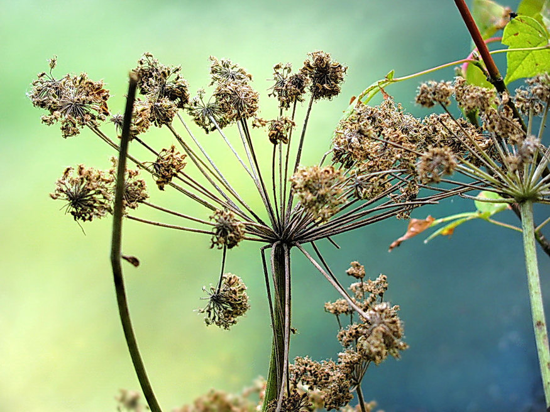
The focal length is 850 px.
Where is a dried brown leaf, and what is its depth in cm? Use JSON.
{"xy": [413, 230], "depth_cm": 29.7}
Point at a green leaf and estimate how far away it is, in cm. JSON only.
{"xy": [451, 227], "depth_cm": 31.4}
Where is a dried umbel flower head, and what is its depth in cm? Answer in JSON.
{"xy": [70, 101], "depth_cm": 30.6}
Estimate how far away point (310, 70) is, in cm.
31.7
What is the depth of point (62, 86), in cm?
31.2
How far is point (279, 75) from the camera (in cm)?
31.6
